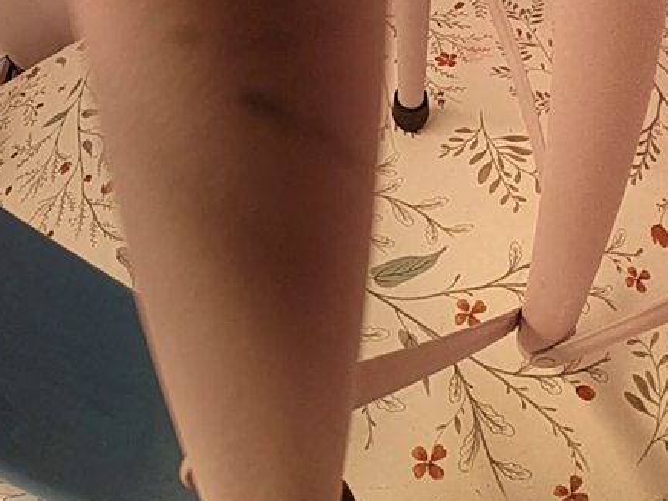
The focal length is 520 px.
[request] How much farther away does the surface at (405, 178) sit than the surface at (451, 296)?
[reply] Roughly 4.1 cm
[request] Could you check which is nearer to the camera, the surface at (442, 402) or the surface at (51, 455)?
[reply] The surface at (51, 455)
[request] Is the distance from the camera to the surface at (449, 121) greater than the distance to the surface at (34, 348)? (yes/no)
[reply] Yes
[request] For this image, determine the depth of the surface at (621, 333).
[reply] Roughly 18.6 cm
[request] Find the distance between the surface at (34, 348) and the surface at (449, 121).
[reply] Roughly 22.8 cm
[request] Estimate how far the surface at (51, 455) lies from the surface at (451, 296) in the physical scene.
[reply] Roughly 16.2 cm
[request] Tell me how far it is between the surface at (405, 178) and the surface at (621, 333).
[reply] Roughly 12.6 cm
